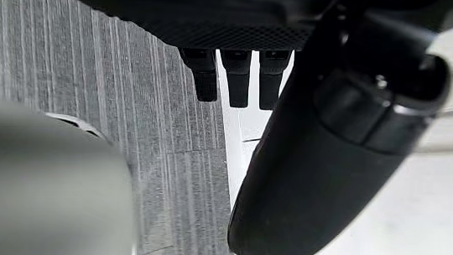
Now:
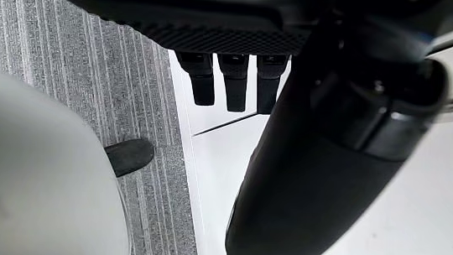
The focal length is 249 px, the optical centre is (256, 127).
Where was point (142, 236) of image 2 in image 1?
[188, 230]
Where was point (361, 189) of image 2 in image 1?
on the gripper
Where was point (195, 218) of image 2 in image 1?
hidden
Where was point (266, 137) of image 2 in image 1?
on the gripper
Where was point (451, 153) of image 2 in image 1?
out of view
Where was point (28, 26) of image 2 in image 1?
[102, 31]
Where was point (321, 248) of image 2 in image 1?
on the gripper
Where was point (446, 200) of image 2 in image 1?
out of view
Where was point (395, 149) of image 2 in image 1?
on the gripper
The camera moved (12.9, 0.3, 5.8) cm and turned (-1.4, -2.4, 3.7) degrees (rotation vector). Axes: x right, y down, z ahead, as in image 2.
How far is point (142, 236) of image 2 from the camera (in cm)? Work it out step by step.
In image 1: (188, 230)
Lens distortion: small
Without the rotation = (188, 230) rotated by (1.4, 2.4, -3.7) degrees = (206, 226)
Disparity in x = 206 − 142 = 64 px
Pixels from centre = 206 − 256 = -50 px
Depth = (focal length × move right − pixels from centre × move ahead) ÷ disparity = (249 × 12.9 − (-50) × 5.8) ÷ 64 = (3212.1 − (-290)) ÷ 64 = 3502.1 ÷ 64 = 54.7 cm
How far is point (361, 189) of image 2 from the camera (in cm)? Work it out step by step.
In image 1: it moves with the camera, so can't triangulate
Depth ≈ 5.2 cm
